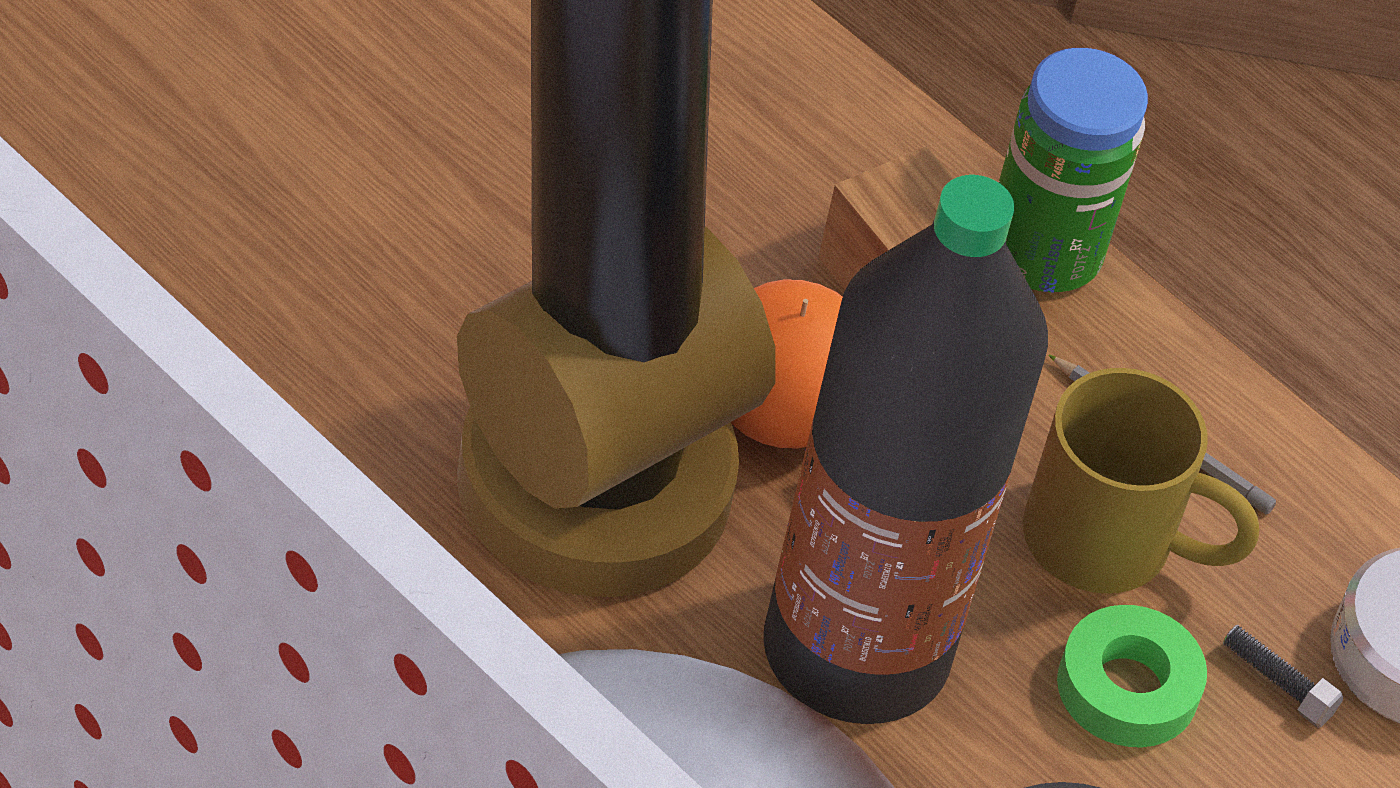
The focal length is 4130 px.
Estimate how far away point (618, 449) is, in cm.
180.9
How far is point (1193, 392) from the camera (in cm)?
201.2
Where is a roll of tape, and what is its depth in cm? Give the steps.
Location: (1120, 705)
Edge pixels: (1063, 653), (1200, 698)
Size in pixels = sqrt((1200 - 1063)^2 + (698 - 653)^2) = 144 px
Real size: about 6.5 cm
Depth = focal length * real size / size in pixels = 4130 * 6.5 / 144 = 186.4 cm
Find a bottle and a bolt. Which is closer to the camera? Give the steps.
Bottle: pixel (906, 464), depth: about 171.7 cm
Bolt: pixel (1287, 678), depth: about 189.5 cm
Comparison: 171.7 < 189.5
Answer: bottle
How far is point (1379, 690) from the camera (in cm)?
189.0
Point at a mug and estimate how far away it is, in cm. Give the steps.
Location: (1117, 518)
Edge pixels: (1100, 370), (1153, 576)
Size in pixels = sqrt((1153 - 1100)^2 + (576 - 370)^2) = 213 px
Real size: about 10.1 cm
Depth = focal length * real size / size in pixels = 4130 * 10.1 / 213 = 195.8 cm
